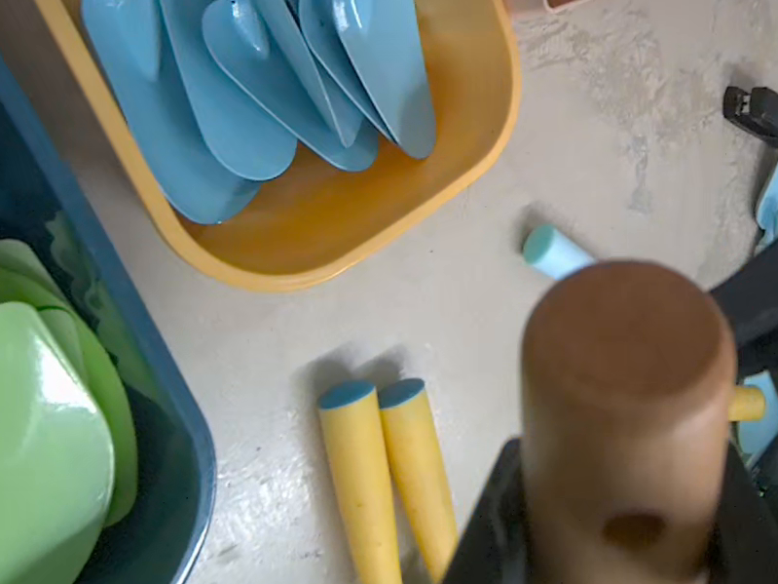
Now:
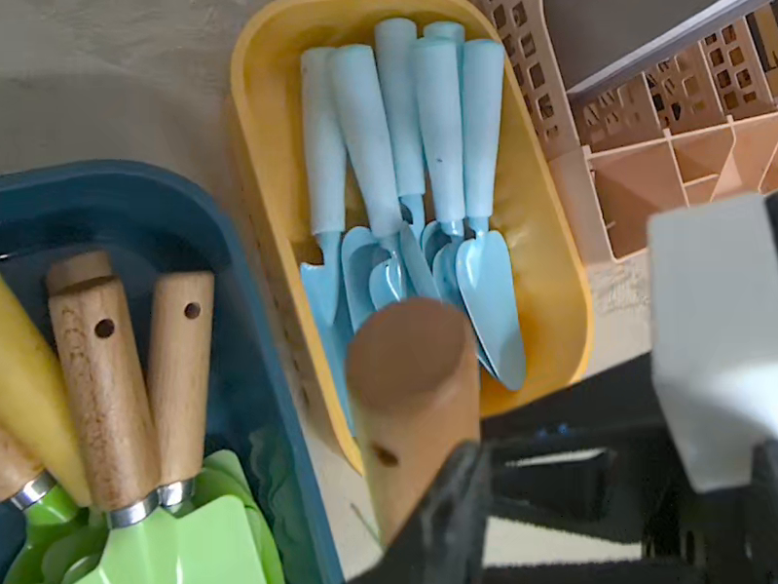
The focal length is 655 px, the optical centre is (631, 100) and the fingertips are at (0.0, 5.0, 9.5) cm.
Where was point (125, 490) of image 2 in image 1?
out of view
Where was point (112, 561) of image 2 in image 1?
out of view
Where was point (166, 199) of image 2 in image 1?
out of view
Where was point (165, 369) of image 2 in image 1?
out of view
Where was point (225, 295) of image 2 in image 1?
out of view
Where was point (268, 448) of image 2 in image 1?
[70, 239]
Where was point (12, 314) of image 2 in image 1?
out of view
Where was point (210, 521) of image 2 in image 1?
out of view
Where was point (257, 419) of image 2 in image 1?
[46, 202]
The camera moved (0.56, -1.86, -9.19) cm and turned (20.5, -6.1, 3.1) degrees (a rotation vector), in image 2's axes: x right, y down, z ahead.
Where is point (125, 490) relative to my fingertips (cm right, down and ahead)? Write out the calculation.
In image 1: out of view, so can't triangulate
Depth ≈ 24.2 cm
Right of the camera ≈ -18.7 cm
Down from the camera ≈ 13.6 cm
From the fingertips = (right, down, depth) - fingertips = (-18.7, 13.6, 24.2) - (0.0, 5.0, 9.5) = (-18.7, 8.6, 14.7) cm
Is that point where the fingertips would close? no
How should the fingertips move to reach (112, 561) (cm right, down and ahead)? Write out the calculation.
In image 1: out of view, so can't triangulate
Depth ≈ 24.4 cm
Right of the camera ≈ -19.3 cm
Down from the camera ≈ 16.1 cm
From the fingertips = (right, down, depth) - fingertips = (-19.3, 16.1, 24.4) - (0.0, 5.0, 9.5) = (-19.3, 11.1, 14.9) cm
Is that point where the fingertips would close? no
